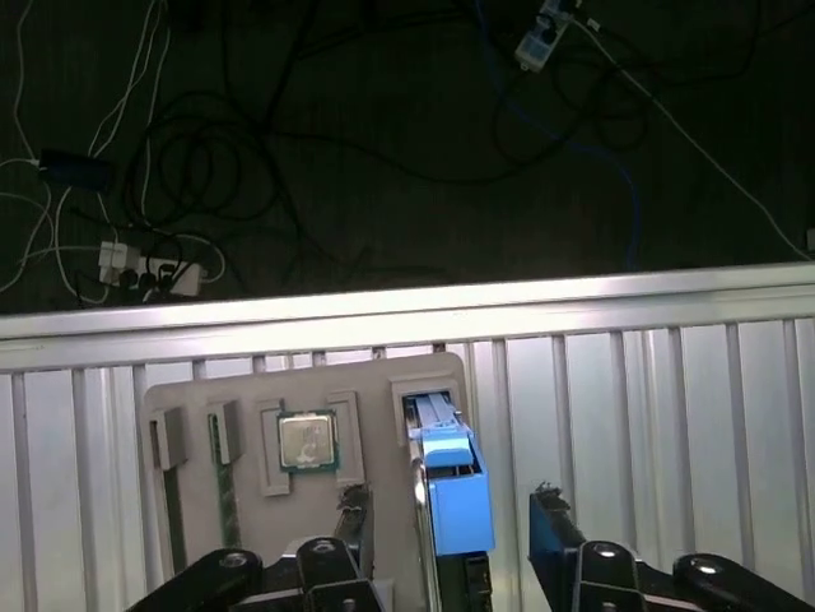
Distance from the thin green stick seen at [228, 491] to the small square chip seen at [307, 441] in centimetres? approximately 5.8 cm
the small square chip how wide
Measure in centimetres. approximately 3.5 cm
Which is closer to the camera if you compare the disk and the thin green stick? the disk
